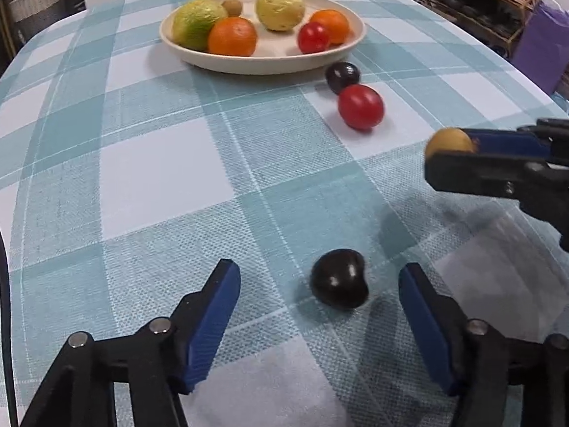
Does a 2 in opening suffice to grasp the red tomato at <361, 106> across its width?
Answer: Yes.
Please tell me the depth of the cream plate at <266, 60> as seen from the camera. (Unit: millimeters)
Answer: 192
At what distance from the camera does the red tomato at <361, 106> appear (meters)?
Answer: 0.181
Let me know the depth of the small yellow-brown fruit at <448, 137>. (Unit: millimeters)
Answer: 129
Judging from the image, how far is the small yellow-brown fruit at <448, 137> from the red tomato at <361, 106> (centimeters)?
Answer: 6.7
